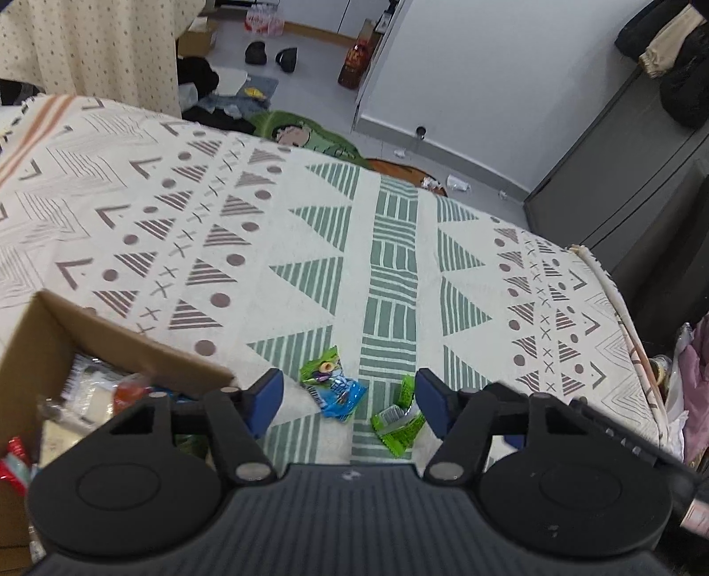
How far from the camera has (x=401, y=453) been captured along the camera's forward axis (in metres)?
0.25

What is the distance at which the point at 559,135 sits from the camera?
1.11 metres

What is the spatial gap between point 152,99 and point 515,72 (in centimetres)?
122.3

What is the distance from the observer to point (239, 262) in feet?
0.99

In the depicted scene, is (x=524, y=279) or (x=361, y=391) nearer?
(x=361, y=391)

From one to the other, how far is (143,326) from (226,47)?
77.96 inches

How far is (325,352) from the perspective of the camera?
265 mm

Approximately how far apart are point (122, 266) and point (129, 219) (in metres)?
0.06

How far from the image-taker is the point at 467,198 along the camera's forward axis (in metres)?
1.29

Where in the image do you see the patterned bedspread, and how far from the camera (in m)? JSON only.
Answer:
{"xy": [390, 266], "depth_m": 0.355}

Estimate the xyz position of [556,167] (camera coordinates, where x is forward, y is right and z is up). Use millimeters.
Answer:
(1234, 964, 597)

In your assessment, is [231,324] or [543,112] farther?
[543,112]

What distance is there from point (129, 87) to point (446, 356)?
2.417ft

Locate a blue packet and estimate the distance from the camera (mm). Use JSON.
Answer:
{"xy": [339, 396], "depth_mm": 248}

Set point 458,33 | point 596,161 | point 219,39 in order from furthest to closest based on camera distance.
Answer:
point 219,39 > point 596,161 > point 458,33

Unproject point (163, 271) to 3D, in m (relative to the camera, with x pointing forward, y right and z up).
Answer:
(0.276, -0.176, 0.022)

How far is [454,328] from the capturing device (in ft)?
1.10

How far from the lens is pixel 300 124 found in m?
1.19

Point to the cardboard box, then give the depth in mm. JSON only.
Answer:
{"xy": [111, 341], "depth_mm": 158}

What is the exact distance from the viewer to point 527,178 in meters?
1.34
